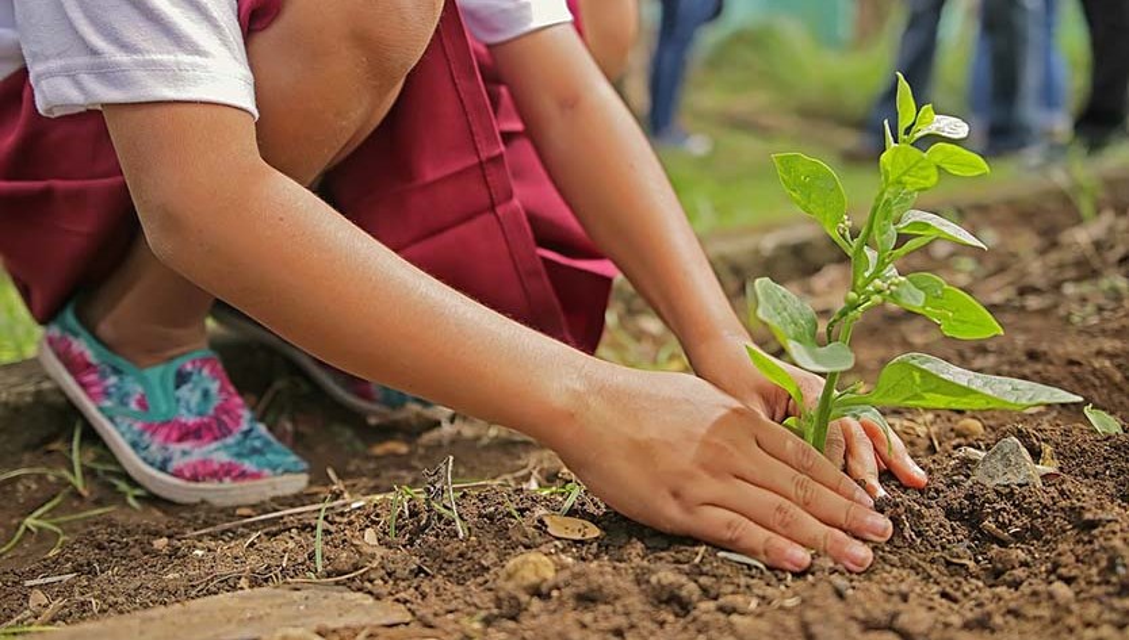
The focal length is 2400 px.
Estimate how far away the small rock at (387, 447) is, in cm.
140.9
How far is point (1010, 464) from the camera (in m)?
1.11
